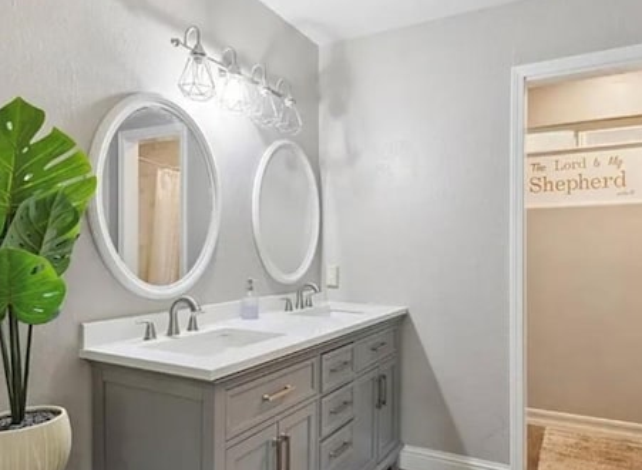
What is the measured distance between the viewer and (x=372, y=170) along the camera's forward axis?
2.92 metres

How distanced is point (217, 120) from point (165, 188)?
45cm

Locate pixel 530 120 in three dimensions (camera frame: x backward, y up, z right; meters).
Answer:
(-3.55, 0.83, 1.51)

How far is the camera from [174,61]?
2.05 m

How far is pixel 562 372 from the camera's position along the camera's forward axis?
3.40 metres

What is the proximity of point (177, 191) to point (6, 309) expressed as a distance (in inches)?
39.0

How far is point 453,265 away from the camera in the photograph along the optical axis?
2659mm

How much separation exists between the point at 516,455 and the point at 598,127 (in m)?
2.21

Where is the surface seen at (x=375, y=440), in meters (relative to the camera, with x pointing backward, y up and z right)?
(-2.47, -1.01, 0.27)

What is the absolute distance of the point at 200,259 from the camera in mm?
2183

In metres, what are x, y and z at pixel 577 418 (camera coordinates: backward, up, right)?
(-3.33, -1.22, 1.72)

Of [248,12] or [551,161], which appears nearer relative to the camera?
[248,12]

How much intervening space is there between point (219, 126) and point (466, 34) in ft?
4.65

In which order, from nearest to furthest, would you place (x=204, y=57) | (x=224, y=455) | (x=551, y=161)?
(x=224, y=455)
(x=204, y=57)
(x=551, y=161)

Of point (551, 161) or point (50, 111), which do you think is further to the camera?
point (551, 161)

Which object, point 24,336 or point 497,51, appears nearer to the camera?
point 24,336

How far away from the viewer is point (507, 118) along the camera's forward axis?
8.25ft

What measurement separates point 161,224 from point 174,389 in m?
0.74

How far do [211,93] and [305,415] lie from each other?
1.37 meters

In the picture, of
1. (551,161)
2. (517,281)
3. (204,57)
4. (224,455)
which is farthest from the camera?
(551,161)

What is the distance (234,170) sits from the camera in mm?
2409

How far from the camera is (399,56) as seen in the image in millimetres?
2833

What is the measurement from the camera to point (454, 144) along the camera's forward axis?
2657 millimetres
